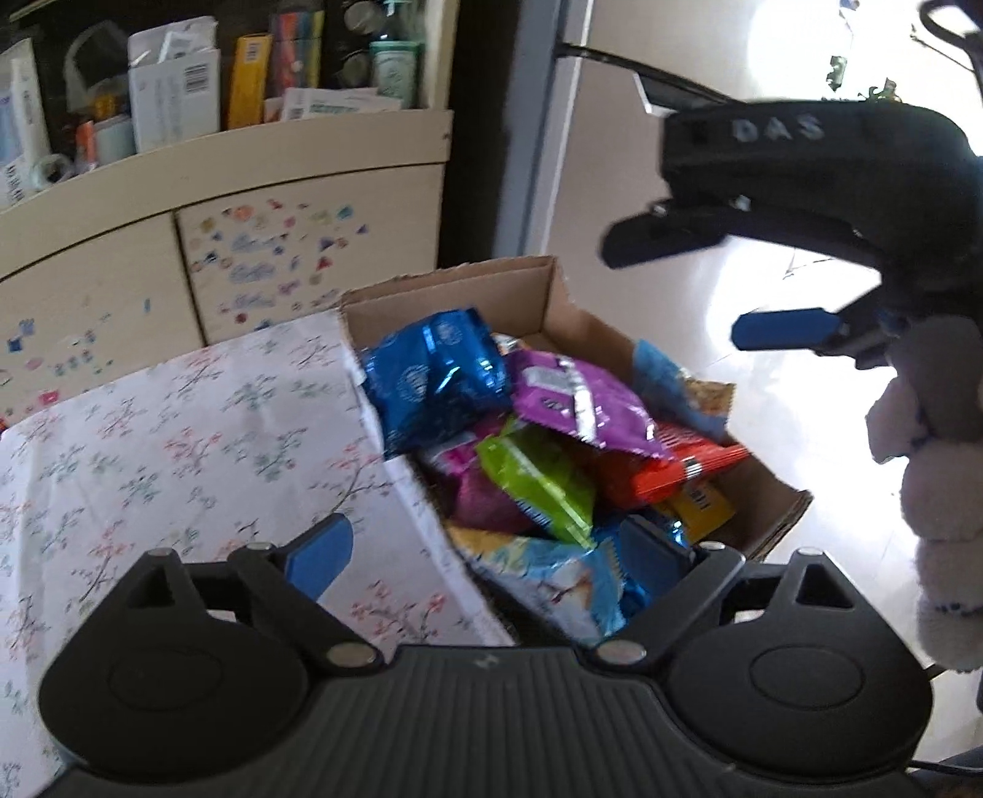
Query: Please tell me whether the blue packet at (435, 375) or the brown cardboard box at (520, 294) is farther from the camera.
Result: the brown cardboard box
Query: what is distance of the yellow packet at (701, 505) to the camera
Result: 26.9 centimeters
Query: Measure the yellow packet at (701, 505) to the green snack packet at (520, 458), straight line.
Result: 14.4 centimeters
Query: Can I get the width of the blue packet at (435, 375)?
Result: 7.4 centimeters
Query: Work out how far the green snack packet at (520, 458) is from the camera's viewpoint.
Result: 20.7 centimeters
